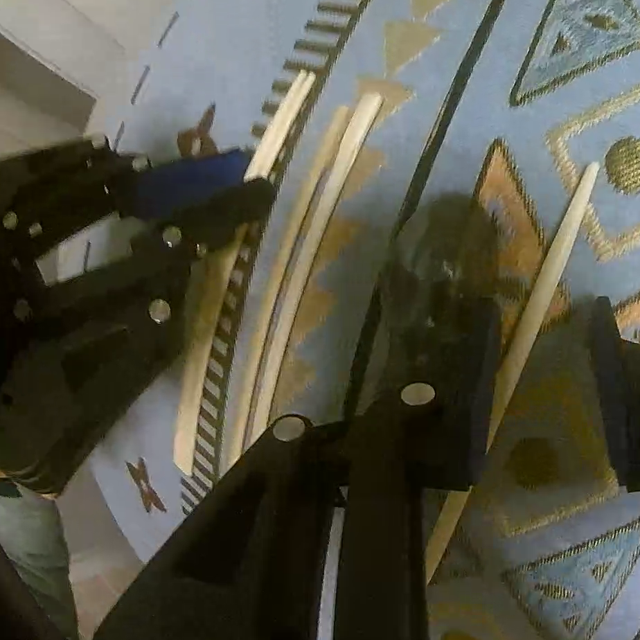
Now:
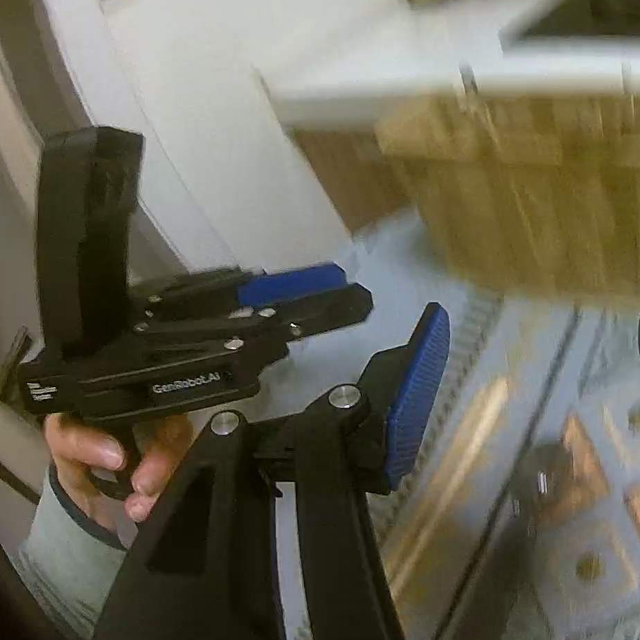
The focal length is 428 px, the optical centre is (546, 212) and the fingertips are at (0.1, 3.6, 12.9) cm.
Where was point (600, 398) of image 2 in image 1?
[551, 115]
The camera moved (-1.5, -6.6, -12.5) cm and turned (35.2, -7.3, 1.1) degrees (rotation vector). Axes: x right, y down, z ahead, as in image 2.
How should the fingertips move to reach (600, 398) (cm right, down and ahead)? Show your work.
Match in image 1: (551, 115)
Lens distortion: too large to triangulate
Depth ≈ 26.0 cm
Right of the camera ≈ 3.6 cm
Down from the camera ≈ 12.2 cm
From the fingertips = (right, down, depth) - fingertips = (3.6, 12.2, 26.0) - (0.1, 3.6, 12.9) = (3.5, 8.6, 13.1) cm
Would closing now pinch that exact spot? no
